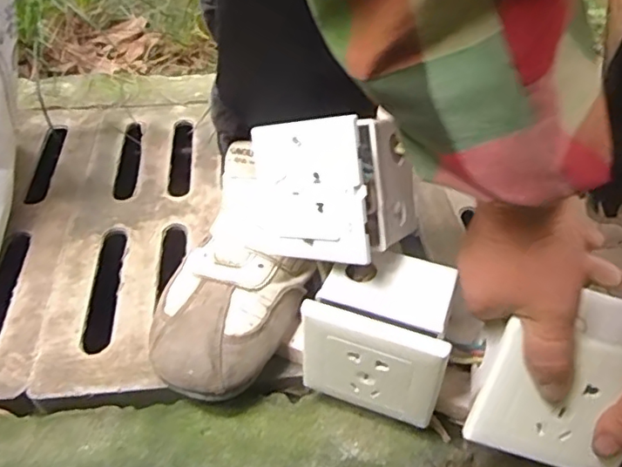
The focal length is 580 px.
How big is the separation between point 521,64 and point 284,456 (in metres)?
0.282

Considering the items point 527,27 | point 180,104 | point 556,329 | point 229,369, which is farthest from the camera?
point 180,104

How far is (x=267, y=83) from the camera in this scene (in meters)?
0.363

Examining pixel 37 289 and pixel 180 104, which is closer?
pixel 37 289

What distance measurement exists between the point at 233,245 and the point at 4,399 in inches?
7.62

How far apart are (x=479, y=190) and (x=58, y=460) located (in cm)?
31.5

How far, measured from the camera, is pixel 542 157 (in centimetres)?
23.0

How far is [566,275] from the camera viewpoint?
0.279m

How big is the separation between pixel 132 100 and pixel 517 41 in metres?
0.566

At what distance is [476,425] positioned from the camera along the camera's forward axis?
333mm

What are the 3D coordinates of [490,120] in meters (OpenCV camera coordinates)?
(0.069, -0.044, 0.223)

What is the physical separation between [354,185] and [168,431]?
0.212 meters

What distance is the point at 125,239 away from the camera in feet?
1.696

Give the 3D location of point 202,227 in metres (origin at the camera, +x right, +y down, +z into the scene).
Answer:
(-0.099, -0.005, 0.525)

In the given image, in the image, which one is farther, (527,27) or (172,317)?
(172,317)

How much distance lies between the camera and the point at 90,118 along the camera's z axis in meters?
0.660

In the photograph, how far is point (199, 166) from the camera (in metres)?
0.592

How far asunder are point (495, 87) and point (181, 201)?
38.8cm

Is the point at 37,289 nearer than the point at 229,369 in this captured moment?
No

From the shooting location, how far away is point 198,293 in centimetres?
39.9

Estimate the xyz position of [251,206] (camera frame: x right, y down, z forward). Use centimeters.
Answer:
(-4.1, -1.8, 39.9)

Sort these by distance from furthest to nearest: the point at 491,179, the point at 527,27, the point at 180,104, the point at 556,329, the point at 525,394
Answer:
the point at 180,104, the point at 525,394, the point at 556,329, the point at 491,179, the point at 527,27

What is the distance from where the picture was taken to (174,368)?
0.371m
